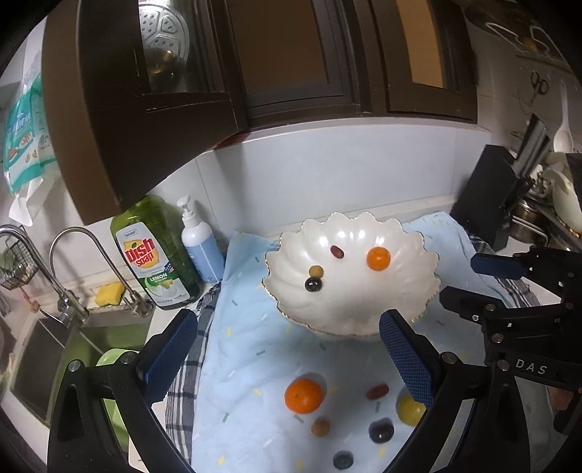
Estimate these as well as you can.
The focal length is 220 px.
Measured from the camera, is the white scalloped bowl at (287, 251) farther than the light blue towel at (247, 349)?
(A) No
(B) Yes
B
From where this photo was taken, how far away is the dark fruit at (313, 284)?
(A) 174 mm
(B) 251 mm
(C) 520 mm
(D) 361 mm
D
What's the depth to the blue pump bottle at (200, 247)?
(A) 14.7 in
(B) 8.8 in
A
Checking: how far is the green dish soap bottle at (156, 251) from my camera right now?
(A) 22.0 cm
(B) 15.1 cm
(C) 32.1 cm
C
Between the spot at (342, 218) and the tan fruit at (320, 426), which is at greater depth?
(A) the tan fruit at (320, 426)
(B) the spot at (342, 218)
B
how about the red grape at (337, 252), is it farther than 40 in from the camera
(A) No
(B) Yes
A
